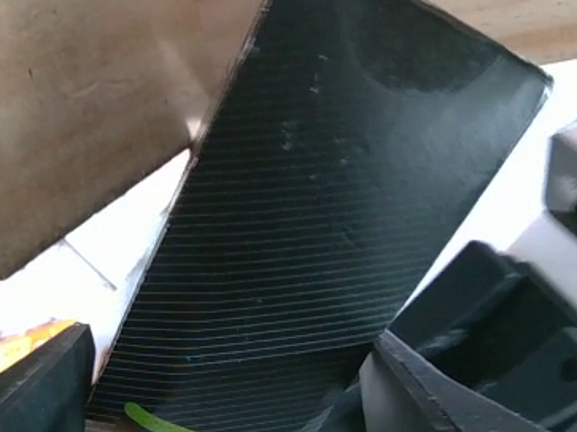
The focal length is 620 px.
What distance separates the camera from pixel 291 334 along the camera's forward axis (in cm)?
12.1

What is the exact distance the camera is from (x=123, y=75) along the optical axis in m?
0.175

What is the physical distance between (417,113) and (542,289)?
0.442 ft

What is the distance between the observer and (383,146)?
0.357ft

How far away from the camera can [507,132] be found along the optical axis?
111 mm

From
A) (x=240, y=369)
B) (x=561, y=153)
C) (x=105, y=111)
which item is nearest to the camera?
(x=240, y=369)

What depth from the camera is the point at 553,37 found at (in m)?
0.195

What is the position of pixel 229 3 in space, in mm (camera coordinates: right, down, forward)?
(-20, -72, 219)

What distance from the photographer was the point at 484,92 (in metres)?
0.107

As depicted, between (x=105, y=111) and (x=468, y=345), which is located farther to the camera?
(x=468, y=345)

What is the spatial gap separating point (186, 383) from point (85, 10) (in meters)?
0.101

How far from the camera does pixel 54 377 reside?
107 mm

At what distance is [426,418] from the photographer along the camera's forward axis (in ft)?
0.294

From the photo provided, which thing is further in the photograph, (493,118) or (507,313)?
(507,313)

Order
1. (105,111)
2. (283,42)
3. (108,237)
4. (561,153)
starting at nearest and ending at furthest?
(283,42) < (105,111) < (561,153) < (108,237)

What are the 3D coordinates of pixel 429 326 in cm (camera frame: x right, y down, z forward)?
(5.0, 4.0, 22.3)

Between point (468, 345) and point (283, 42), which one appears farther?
point (468, 345)

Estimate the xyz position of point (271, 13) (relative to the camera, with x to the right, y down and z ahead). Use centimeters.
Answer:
(-0.3, -3.1, 9.9)

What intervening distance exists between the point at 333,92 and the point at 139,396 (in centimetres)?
6.9

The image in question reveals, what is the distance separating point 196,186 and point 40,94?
0.059 m

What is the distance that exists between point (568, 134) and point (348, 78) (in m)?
0.126

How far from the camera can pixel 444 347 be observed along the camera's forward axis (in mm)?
225
